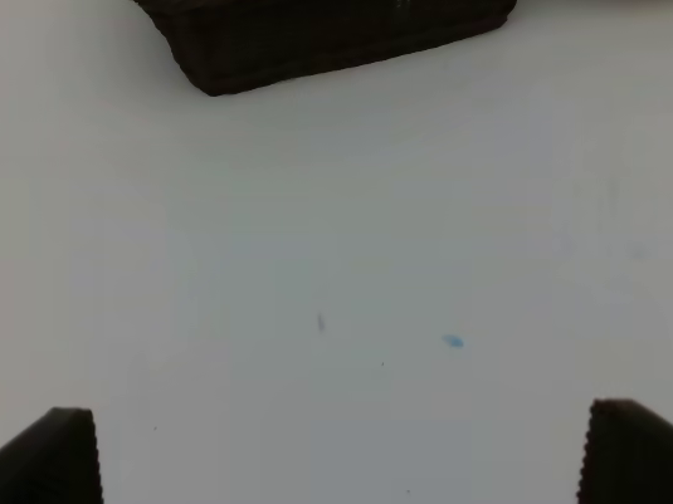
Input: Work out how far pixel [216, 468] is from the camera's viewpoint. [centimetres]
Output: 39.2
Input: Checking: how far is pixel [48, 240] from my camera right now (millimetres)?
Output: 484
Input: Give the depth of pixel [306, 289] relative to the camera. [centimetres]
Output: 44.8
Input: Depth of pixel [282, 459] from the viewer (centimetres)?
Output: 39.2
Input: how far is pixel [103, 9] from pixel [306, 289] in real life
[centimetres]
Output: 32.2
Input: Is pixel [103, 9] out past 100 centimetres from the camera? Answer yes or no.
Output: no
